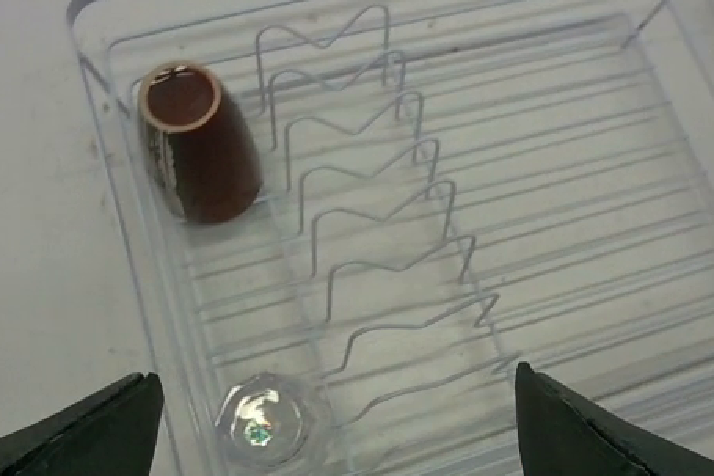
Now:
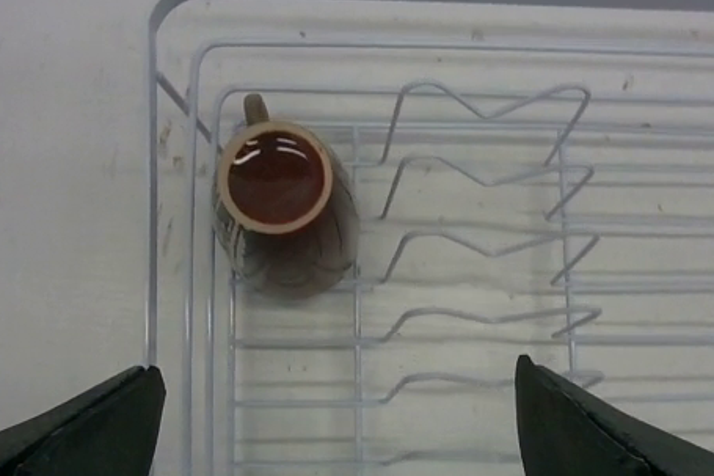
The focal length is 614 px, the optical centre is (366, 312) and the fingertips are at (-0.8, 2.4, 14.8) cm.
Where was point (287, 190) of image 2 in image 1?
[191, 102]
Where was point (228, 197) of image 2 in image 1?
[150, 115]
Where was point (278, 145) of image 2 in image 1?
[179, 72]
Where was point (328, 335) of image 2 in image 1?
[261, 251]
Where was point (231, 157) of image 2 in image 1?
[147, 90]
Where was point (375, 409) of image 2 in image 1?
[313, 297]
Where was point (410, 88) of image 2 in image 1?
[261, 32]
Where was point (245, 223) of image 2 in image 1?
[167, 129]
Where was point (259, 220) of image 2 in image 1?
[176, 124]
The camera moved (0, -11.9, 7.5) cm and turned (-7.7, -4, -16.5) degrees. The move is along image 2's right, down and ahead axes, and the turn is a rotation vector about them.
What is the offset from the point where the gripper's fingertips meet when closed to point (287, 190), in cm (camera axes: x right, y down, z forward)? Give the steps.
Match in image 1: (191, 102)
Lens distortion: small
Without the rotation = (191, 102) rotated by (7.7, 4, 16.5) degrees = (308, -28)
Shift in y = -28 - 190 = -218 px
Pixels from centre = -28 - 312 = -340 px
Depth = (focal length * move down - pixels from centre * move ahead) / shift = (614 * (-11.9) - (-340) * 7.5) / (-218) = (-7306.6 - (-2550)) / (-218) = -4756.6 / (-218) = 21.8 cm
Right of the camera = (x - centre x) * depth / focal length = (287 - 366) * 21.8 / 614 = -2.8 cm
Down from the camera = (y - centre y) * depth / focal length = (190 - 312) * 21.8 / 614 = -4.3 cm
From the fingertips = (right, down, depth) - fingertips = (-2.8, -4.3, 21.8) - (-0.8, 2.4, 14.8) = (-2.0, -6.7, 7.0) cm
Would closing now pinch that exact spot? no
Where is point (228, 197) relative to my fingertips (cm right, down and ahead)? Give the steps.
Match in image 1: (150, 115)
Lens distortion: small
Without the rotation = (150, 115) rotated by (7.7, 4, 16.5) degrees = (264, -26)
Shift in y = -26 - 197 = -223 px
Pixels from centre = -26 - 312 = -338 px
Depth = (focal length * move down - pixels from centre * move ahead) / shift = (614 * (-11.9) - (-338) * 7.5) / (-223) = (-7306.6 - (-2535)) / (-223) = -4771.6 / (-223) = 21.4 cm
Right of the camera = (x - centre x) * depth / focal length = (228 - 366) * 21.4 / 614 = -4.8 cm
Down from the camera = (y - centre y) * depth / focal length = (197 - 312) * 21.4 / 614 = -4.0 cm
From the fingertips = (right, down, depth) - fingertips = (-4.8, -4.0, 21.4) - (-0.8, 2.4, 14.8) = (-4.0, -6.4, 6.6) cm
Would closing now pinch that exact spot? no
